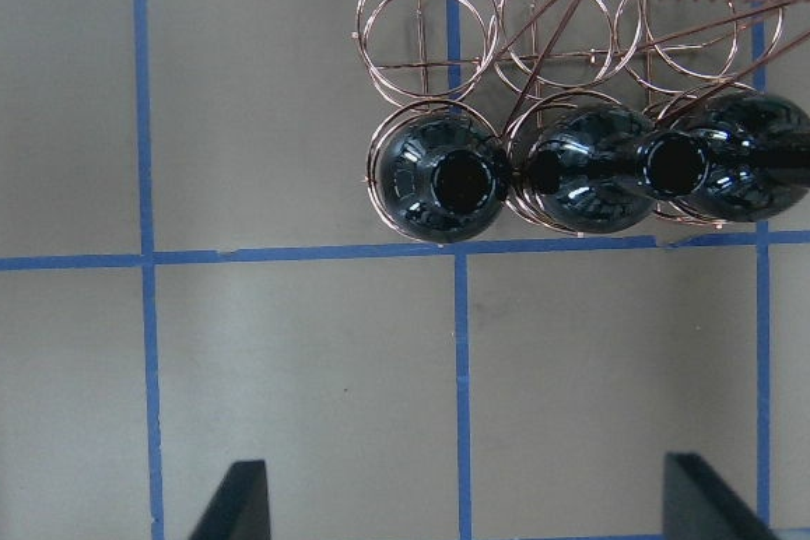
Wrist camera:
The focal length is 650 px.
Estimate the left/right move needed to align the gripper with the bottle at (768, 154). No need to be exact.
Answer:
right: 16 cm
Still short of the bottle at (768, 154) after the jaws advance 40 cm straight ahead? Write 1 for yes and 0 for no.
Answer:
0
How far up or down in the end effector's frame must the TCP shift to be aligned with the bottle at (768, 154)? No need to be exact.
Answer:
up: 8 cm
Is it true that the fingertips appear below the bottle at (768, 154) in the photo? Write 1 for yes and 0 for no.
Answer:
1
